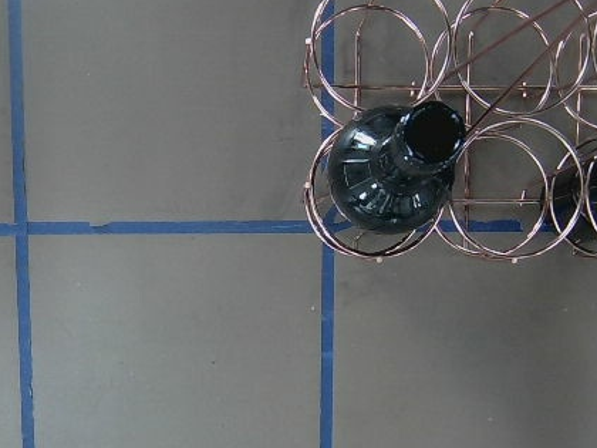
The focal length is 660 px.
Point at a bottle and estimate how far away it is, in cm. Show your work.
Position in the image: (411, 189)
Edge pixels: (333, 147), (452, 178)
Size in pixels = √((452 - 333)² + (178 - 147)²) = 123 px
True size ≈ 6.8 cm
Distance = focal length × true size / size in pixels = 660 × 6.8 / 123 = 36.5 cm
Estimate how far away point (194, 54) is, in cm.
51.0
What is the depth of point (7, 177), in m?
0.519
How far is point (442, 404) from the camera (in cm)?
54.0
